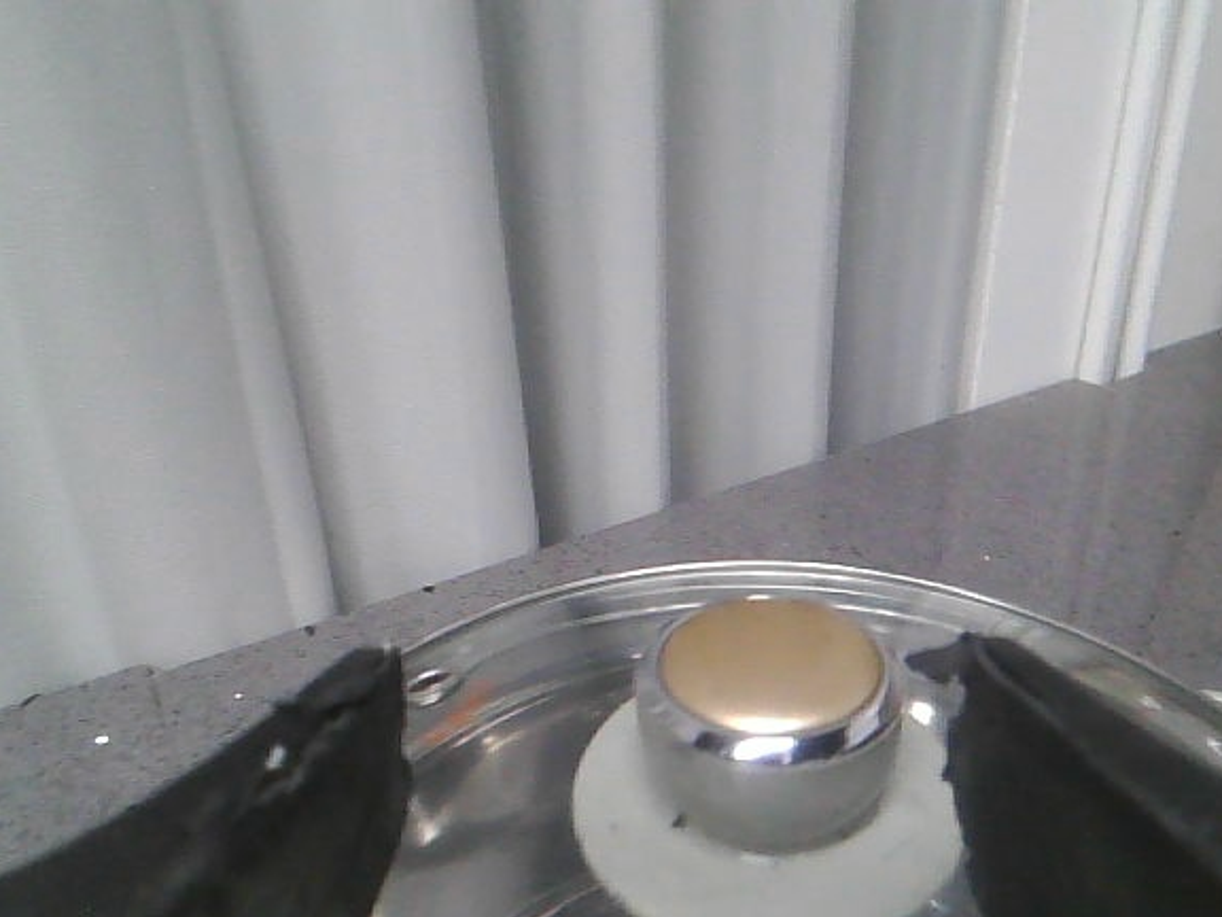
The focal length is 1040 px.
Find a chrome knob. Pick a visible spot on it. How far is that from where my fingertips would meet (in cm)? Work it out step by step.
Where the fingertips would meet: at (670, 764), depth ≈ 11.6 cm
Chrome knob: at (764, 695), depth ≈ 16.7 cm
Ahead = object depth − fingertip depth = 16.7 − 11.6 = 5.1 cm
Right of the fingertips ≈ 1.5 cm
Down from the fingertips ≈ 0.3 cm
Total distance = √(ahead² + right² + down²) = √(5.1² + 1.5² + 0.3²) = 5.3 cm
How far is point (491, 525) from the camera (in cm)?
57.5
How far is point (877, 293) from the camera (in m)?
0.707
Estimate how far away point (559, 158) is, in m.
0.539
